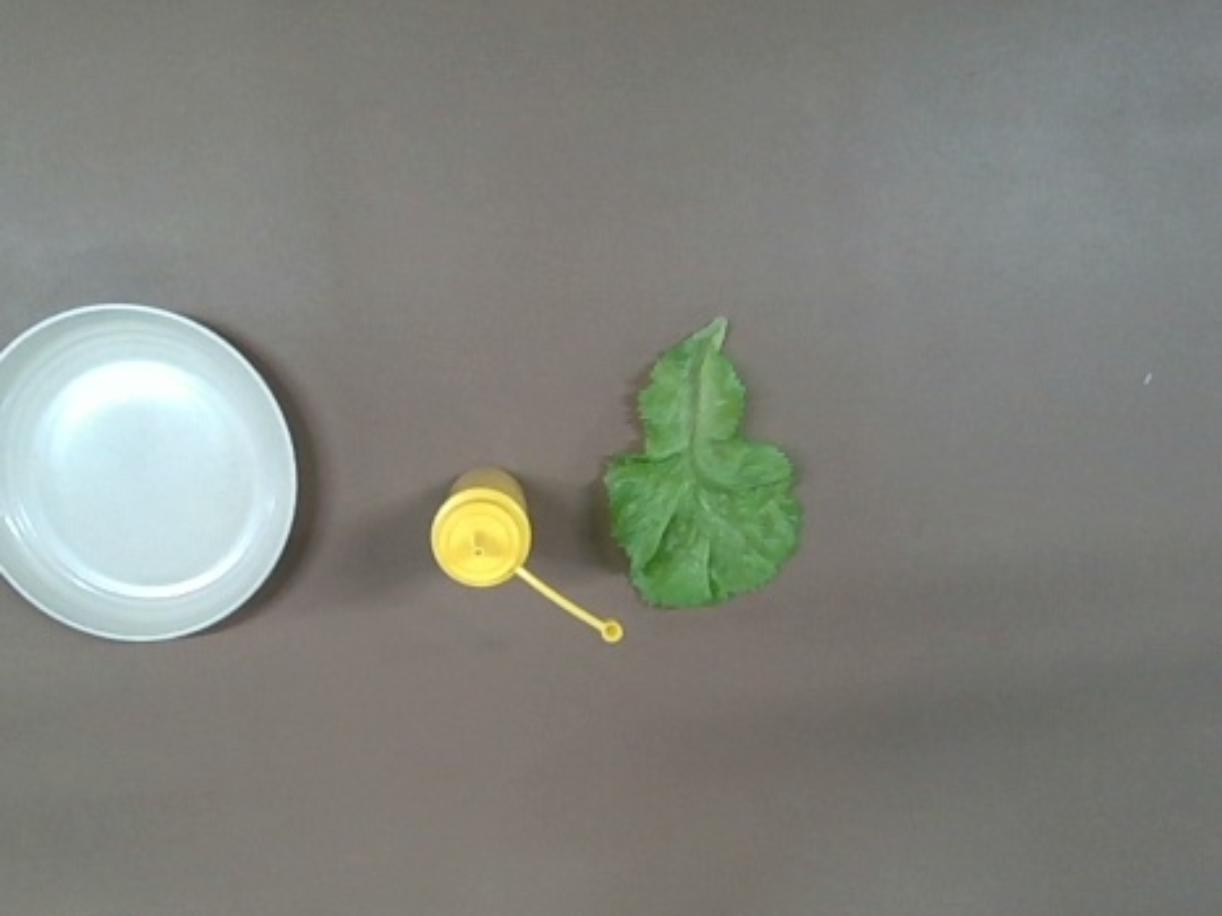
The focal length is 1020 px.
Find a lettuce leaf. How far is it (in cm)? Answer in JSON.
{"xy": [702, 501], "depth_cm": 60.8}
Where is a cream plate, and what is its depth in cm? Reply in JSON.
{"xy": [126, 446], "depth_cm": 60.8}
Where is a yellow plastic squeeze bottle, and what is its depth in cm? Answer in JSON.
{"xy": [482, 527], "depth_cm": 47.1}
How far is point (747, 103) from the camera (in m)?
0.57
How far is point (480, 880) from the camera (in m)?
0.67
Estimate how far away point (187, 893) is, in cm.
67.5
